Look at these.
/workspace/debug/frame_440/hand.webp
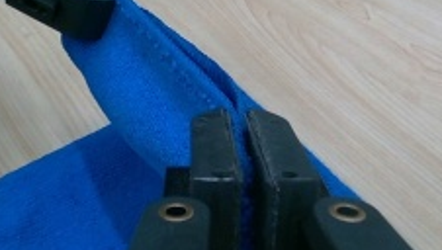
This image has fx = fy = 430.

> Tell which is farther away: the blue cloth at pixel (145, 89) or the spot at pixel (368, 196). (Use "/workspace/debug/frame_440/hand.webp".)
the spot at pixel (368, 196)
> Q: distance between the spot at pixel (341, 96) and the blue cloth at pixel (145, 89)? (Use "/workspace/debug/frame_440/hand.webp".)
approximately 15.9 cm
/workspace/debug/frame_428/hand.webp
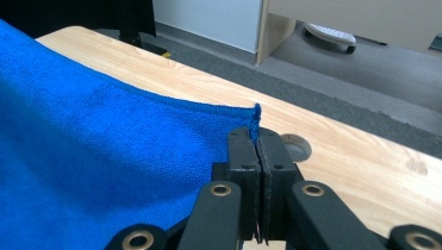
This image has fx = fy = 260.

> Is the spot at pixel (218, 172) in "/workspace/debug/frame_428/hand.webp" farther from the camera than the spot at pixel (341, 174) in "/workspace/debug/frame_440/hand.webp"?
no
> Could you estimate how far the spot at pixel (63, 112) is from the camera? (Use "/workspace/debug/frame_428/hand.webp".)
approximately 16.9 cm
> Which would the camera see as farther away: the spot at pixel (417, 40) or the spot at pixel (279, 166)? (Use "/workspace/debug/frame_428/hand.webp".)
the spot at pixel (417, 40)
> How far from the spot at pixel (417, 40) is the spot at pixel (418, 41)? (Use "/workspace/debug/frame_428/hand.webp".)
approximately 1.2 cm
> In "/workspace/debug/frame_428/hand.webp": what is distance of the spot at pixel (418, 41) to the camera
approximately 109.5 cm
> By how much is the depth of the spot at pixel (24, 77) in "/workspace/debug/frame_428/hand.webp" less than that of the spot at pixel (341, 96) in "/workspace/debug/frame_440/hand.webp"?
9.6 cm
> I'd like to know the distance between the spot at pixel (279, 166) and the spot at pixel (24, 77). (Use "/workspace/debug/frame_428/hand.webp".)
approximately 18.0 cm
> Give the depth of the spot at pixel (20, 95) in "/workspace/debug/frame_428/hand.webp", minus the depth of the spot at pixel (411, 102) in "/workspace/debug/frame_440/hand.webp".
-8.9 cm
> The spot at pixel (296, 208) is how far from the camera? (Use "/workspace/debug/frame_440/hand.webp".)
approximately 7.4 cm
